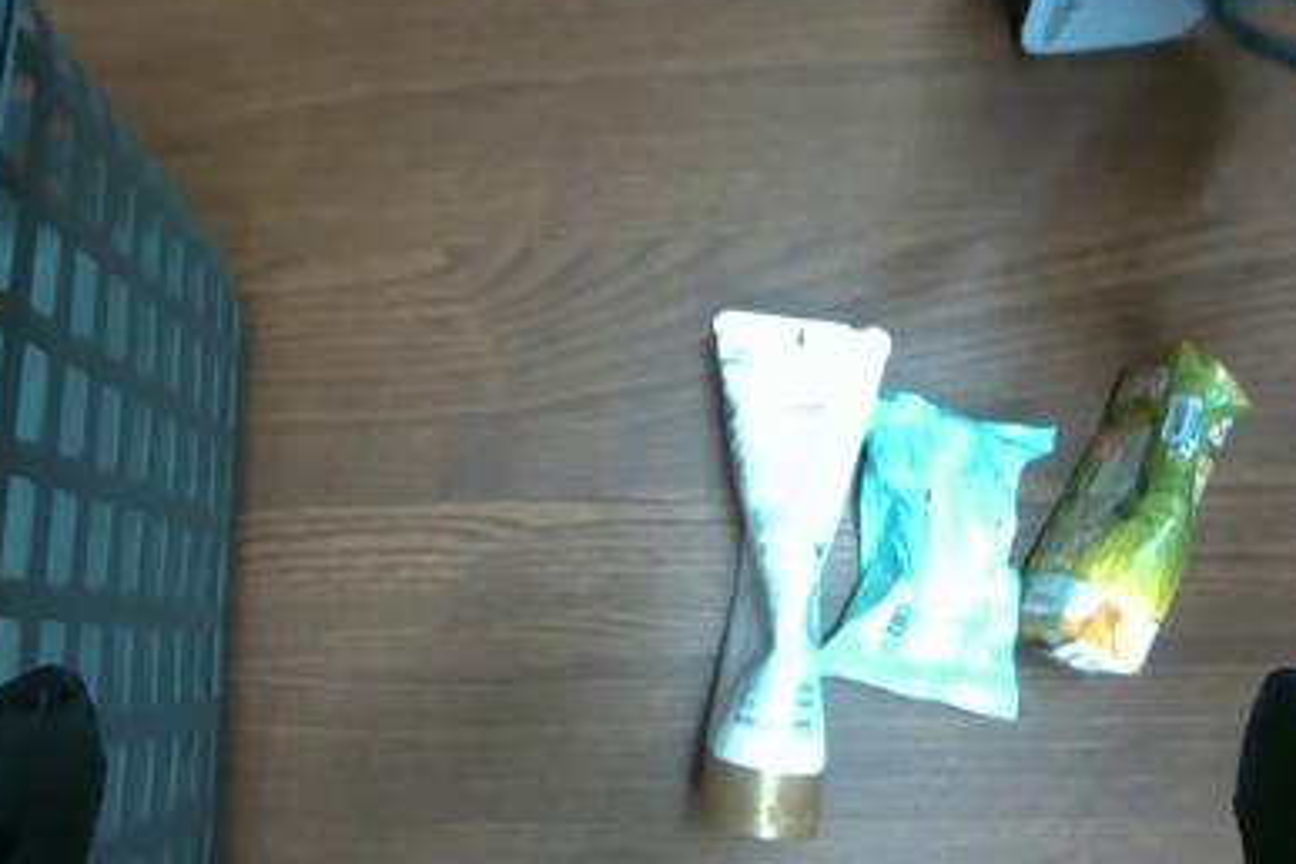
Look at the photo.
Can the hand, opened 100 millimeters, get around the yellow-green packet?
Yes.

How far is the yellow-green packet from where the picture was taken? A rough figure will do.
421 millimeters.

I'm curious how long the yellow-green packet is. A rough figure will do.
137 millimeters.

